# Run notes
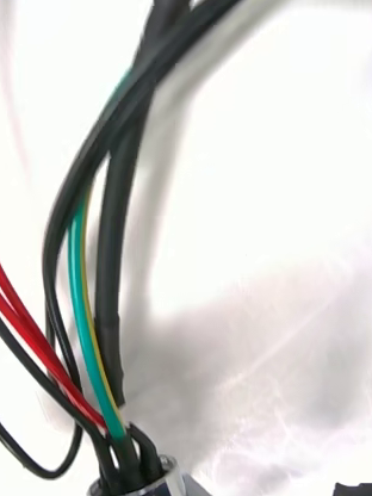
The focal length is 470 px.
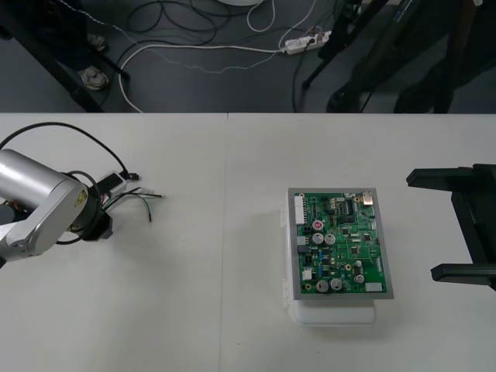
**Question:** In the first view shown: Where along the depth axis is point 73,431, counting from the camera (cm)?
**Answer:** About 11.4 cm.

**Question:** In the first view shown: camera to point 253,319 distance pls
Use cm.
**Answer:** About 9.9 cm.

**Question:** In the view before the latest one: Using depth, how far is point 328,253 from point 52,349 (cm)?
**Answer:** About 5.9 cm.

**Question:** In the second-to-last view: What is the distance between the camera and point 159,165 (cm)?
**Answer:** About 9.0 cm.

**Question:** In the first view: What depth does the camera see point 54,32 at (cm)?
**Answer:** About 8.4 cm.

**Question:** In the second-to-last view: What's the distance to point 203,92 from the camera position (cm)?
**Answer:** About 8.5 cm.

